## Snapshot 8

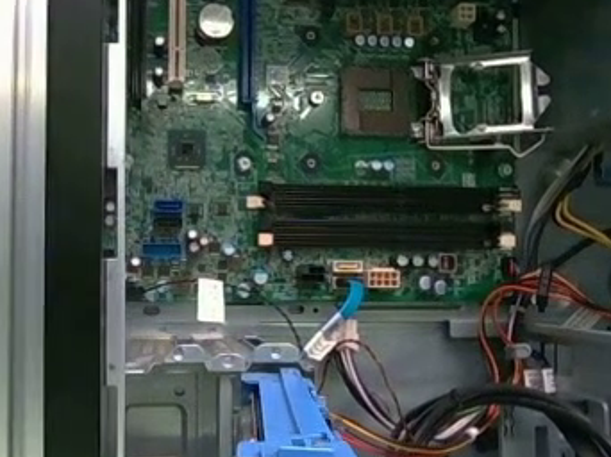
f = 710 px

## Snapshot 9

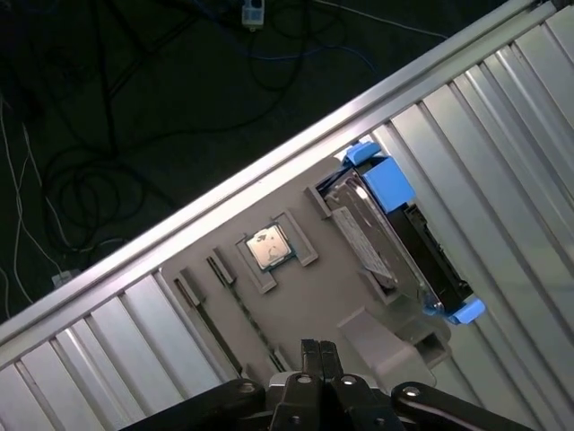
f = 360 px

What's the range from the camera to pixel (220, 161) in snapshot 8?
0.406 meters
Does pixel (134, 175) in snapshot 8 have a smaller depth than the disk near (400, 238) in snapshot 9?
nope
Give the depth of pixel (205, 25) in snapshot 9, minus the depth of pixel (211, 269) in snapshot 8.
0.739 meters
